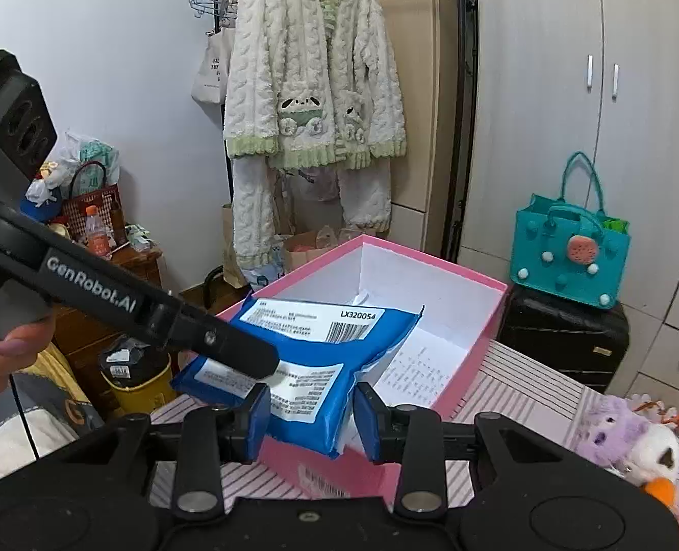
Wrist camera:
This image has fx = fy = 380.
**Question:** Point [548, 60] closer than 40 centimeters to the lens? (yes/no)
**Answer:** No

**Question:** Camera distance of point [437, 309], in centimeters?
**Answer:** ~47.6 centimeters

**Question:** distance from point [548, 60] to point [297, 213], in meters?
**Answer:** ~1.179 meters

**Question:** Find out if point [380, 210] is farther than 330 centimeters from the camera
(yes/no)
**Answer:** No

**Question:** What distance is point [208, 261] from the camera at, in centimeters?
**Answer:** ~166.6 centimeters

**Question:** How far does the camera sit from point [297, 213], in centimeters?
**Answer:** ~164.1 centimeters

